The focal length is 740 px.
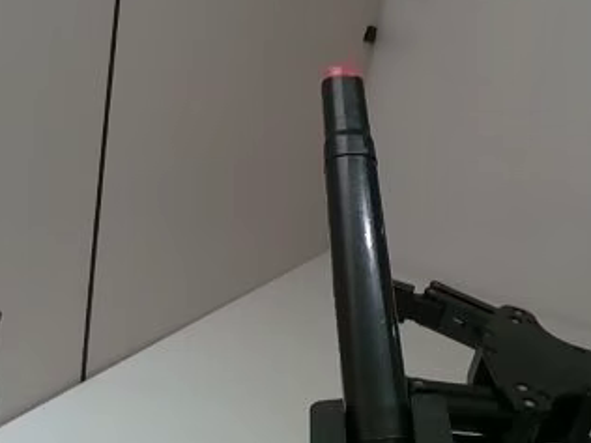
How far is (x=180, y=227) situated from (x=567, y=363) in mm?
353

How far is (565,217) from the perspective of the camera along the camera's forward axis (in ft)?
2.431

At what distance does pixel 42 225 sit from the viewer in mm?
459

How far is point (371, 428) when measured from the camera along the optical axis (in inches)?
6.46

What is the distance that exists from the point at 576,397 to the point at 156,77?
350 mm

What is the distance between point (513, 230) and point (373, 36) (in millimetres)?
261

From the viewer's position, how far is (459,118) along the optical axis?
0.772 metres

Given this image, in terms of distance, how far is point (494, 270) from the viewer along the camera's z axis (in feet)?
2.600

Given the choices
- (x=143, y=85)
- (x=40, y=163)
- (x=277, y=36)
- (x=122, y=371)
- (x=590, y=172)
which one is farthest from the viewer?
(x=590, y=172)

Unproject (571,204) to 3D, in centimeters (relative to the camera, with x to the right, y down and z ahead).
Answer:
(28.3, -1.7, 73.6)

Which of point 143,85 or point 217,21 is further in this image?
point 217,21

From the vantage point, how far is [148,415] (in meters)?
0.510

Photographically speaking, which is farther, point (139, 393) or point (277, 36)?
point (277, 36)

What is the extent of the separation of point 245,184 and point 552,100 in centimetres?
32.3

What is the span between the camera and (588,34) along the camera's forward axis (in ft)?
2.295

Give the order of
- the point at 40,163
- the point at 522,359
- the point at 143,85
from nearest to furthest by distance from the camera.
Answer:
1. the point at 522,359
2. the point at 40,163
3. the point at 143,85

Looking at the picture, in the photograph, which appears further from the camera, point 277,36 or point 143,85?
point 277,36

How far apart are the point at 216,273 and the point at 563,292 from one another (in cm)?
36.6

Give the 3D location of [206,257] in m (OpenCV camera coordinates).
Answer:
(-0.075, 0.030, 0.644)

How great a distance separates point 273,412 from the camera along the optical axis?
1.811ft

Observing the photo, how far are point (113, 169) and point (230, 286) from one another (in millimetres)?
226

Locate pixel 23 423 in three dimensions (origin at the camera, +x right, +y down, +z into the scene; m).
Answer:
(-0.166, 0.123, 0.471)

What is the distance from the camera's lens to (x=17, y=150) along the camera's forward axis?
0.427m
